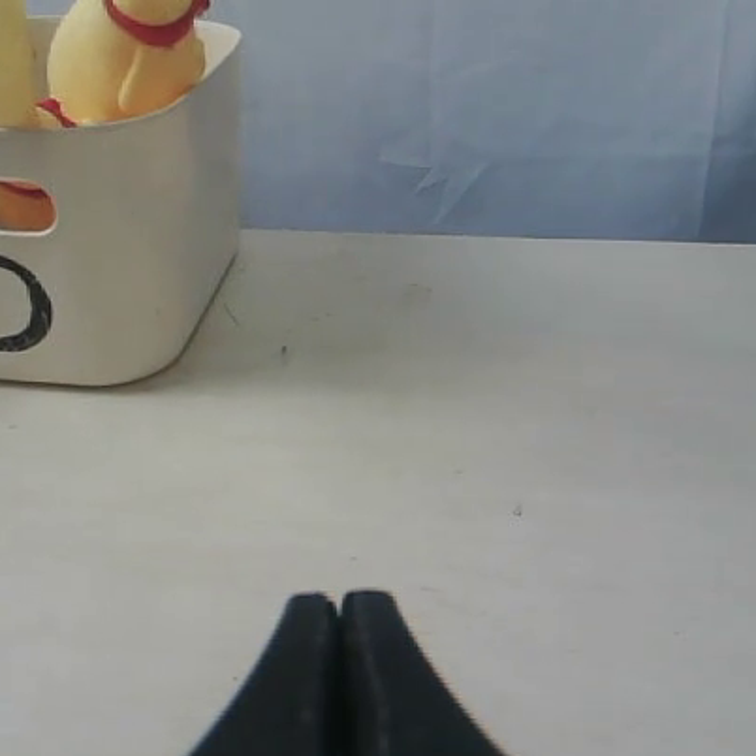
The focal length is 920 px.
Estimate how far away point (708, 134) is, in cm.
74.6
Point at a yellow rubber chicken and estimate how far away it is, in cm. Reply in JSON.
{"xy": [126, 57], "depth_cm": 45.0}
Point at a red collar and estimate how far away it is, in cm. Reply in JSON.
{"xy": [157, 36], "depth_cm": 44.0}
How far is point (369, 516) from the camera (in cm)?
41.3
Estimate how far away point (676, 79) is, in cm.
72.5
